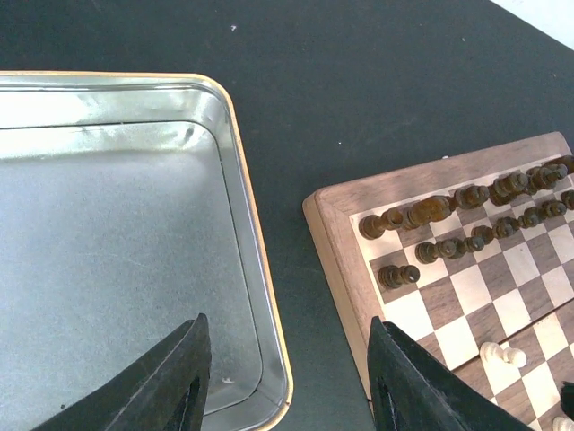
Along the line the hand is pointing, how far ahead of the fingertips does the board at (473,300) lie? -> 13.5 centimetres from the fingertips.
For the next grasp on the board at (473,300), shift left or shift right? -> My answer: right.
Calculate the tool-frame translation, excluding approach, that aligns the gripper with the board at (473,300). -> Go 13.4 centimetres to the right and 9.4 centimetres down.
